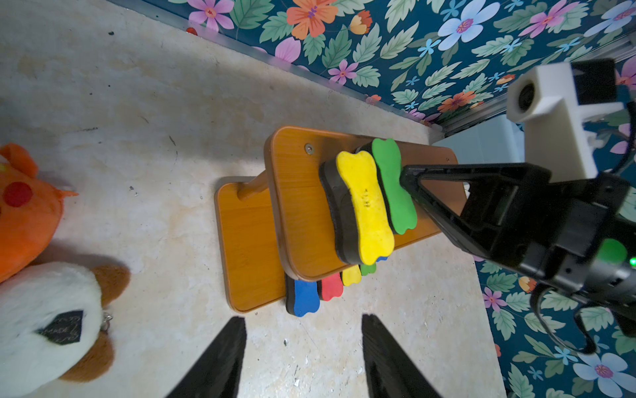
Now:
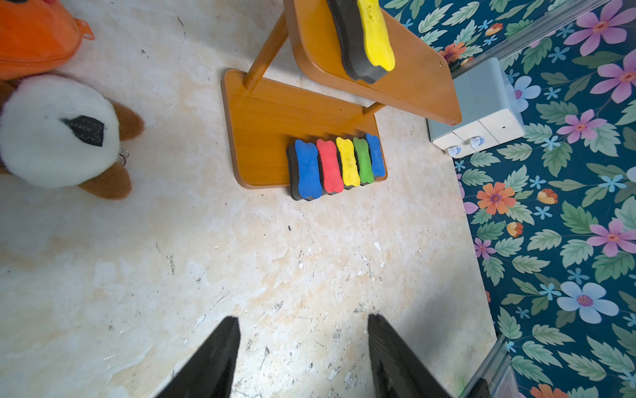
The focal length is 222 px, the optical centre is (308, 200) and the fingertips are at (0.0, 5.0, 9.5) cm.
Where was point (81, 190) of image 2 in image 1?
[60, 381]
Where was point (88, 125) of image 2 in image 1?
[64, 324]
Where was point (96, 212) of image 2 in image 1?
[76, 392]
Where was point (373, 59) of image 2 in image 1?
[367, 259]
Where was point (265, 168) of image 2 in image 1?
[259, 286]
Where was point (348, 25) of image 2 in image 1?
[342, 216]
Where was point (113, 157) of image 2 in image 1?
[94, 339]
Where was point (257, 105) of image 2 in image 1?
[252, 215]
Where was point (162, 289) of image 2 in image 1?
out of view
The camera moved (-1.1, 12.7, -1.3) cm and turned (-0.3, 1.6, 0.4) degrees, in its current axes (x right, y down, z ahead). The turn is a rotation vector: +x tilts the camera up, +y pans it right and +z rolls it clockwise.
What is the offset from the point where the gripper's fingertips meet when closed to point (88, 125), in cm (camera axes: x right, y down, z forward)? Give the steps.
Match in image 1: (64, 324)
Lens distortion: small
Corrected for the turn = (64, 324) rotated by (0.3, -1.6, -0.4) degrees = (52, 328)
Disparity in y = 328 - 125 = 203 px
Pixels from centre = 328 - 200 = 128 px
Depth = (focal length * move down - pixels from centre * move ahead) / disparity = (222 * 12.7 - 128 * (-1.3)) / 203 = (2819.4 - (-166.4)) / 203 = 2985.8 / 203 = 14.7 cm
Right of the camera: about -14.6 cm
Down from the camera: about -4.7 cm
Offset = (right, down, depth) - fingertips = (-14.6, -4.7, 14.7) - (0.0, 5.0, 9.5) = (-14.6, -9.7, 5.2) cm
Between the fingers? no
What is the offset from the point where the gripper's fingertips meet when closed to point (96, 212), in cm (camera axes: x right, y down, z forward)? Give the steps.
Match in image 1: (76, 392)
Lens distortion: small
Corrected for the turn = (76, 392) rotated by (0.3, -1.6, -0.4) degrees = (65, 397)
Disparity in y = 397 - 212 = 185 px
Pixels from centre = 397 - 200 = 197 px
Depth = (focal length * move down - pixels from centre * move ahead) / disparity = (222 * 12.7 - 197 * (-1.3)) / 185 = (2819.4 - (-256.1)) / 185 = 3075.5 / 185 = 16.6 cm
Right of the camera = (x - centre x) * depth / focal length = (96 - 308) * 16.6 / 222 = -15.9 cm
Down from the camera = (y - centre y) * depth / focal length = (212 - 200) * 16.6 / 222 = 0.9 cm
Offset = (right, down, depth) - fingertips = (-15.9, 0.9, 16.6) - (0.0, 5.0, 9.5) = (-15.9, -4.1, 7.1) cm
Between the fingers? no
